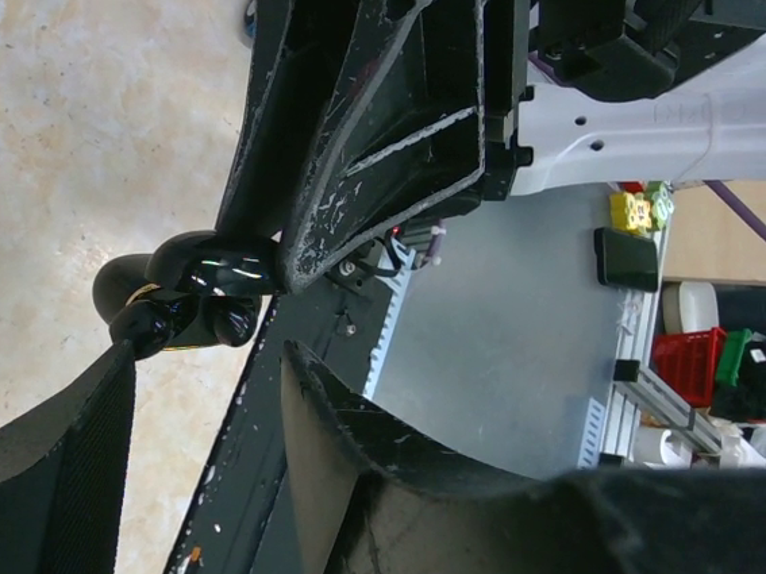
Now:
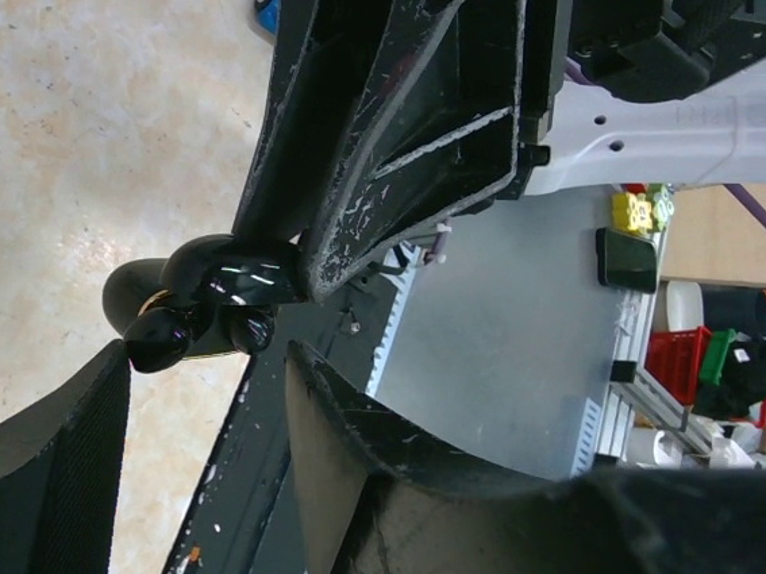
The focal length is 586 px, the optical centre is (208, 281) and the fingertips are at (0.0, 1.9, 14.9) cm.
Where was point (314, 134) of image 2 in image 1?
[292, 137]
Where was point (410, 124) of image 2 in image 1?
[379, 125]
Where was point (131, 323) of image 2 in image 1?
[116, 316]
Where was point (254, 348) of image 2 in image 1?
[236, 340]
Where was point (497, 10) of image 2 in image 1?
[457, 16]
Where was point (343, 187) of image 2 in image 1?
[316, 183]
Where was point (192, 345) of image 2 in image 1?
[174, 336]
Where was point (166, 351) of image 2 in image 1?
[147, 341]
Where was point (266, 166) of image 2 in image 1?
[246, 167]
